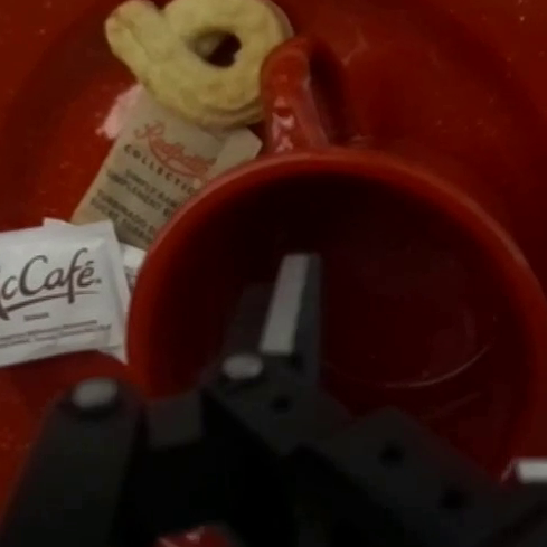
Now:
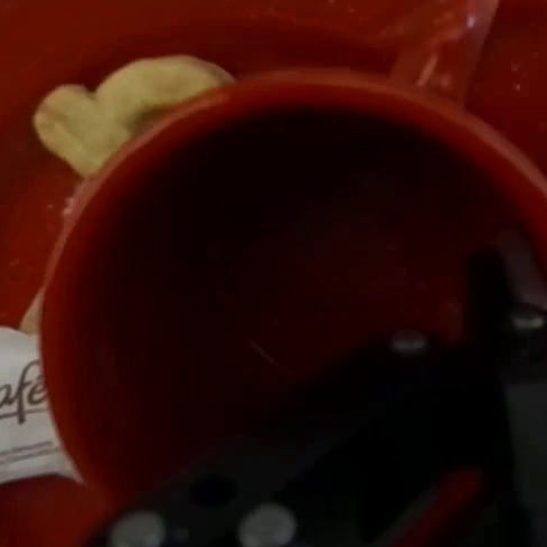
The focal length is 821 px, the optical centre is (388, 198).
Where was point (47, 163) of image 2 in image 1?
[103, 71]
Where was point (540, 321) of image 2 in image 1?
on the gripper
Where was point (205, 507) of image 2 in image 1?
on the gripper
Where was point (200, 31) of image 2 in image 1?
out of view
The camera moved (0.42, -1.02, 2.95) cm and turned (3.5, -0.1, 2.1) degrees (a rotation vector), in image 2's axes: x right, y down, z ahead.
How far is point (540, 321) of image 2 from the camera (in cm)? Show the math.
Match in image 1: it moves with the camera, so can't triangulate
Depth ≈ 12.7 cm
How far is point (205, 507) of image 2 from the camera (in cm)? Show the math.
Match in image 1: it moves with the camera, so can't triangulate
Depth ≈ 8.8 cm
